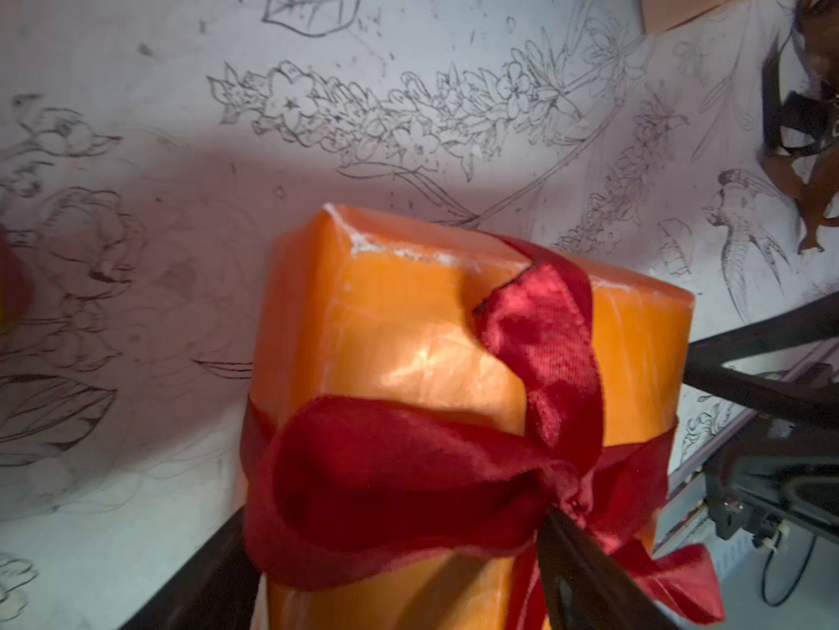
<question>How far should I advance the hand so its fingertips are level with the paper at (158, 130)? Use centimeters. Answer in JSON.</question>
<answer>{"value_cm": 7.4}</answer>
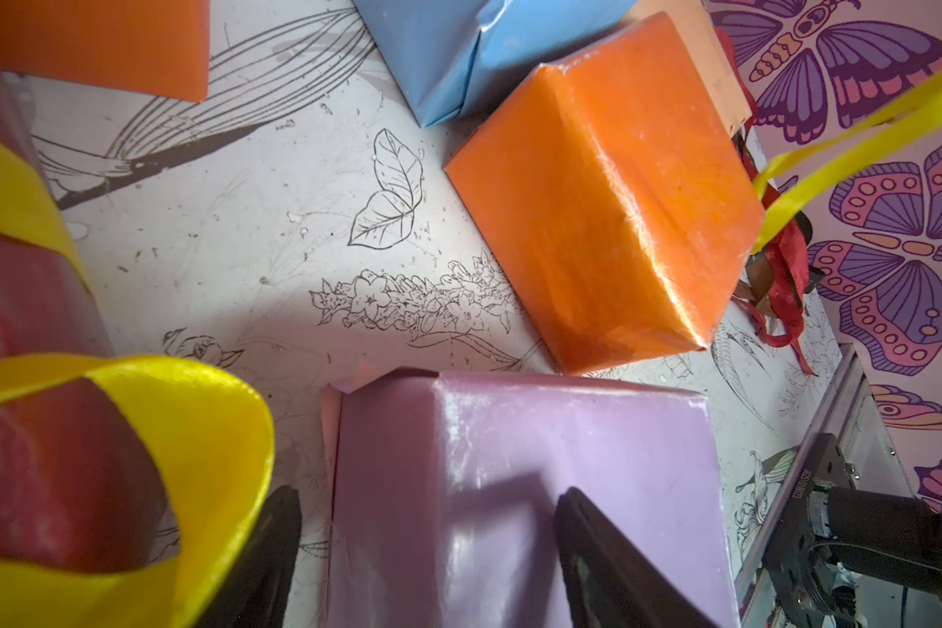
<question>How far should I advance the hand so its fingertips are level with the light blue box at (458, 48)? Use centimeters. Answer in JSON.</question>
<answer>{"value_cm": 12.1}</answer>
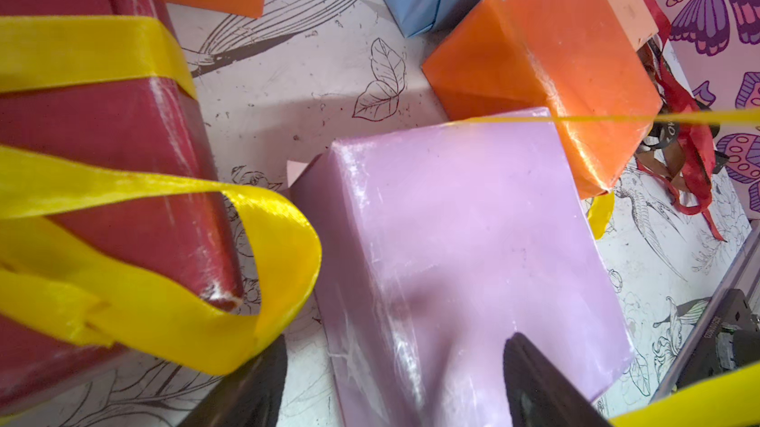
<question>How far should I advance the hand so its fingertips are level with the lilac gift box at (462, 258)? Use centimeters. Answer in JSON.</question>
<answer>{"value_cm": 3.0}</answer>
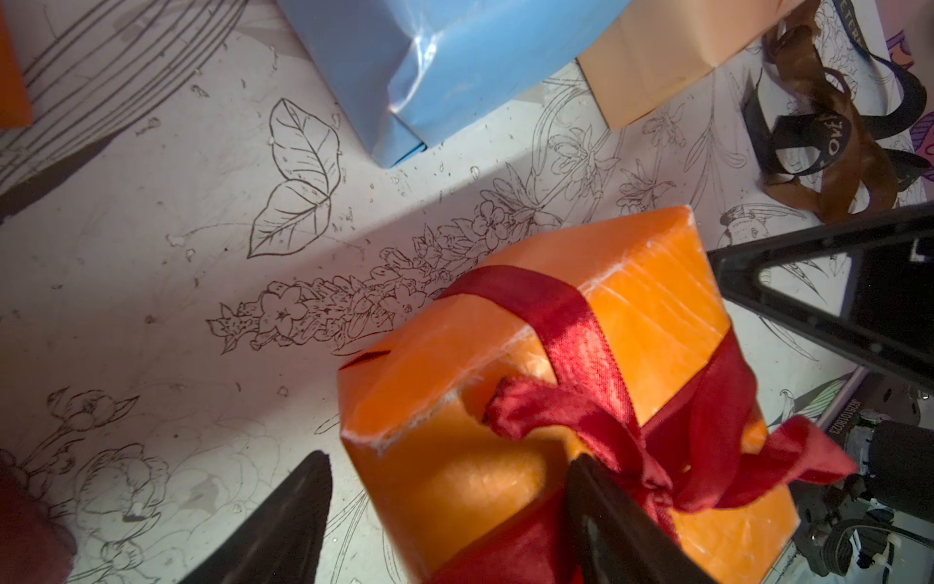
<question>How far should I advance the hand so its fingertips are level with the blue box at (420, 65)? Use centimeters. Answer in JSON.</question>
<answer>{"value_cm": 4.1}</answer>
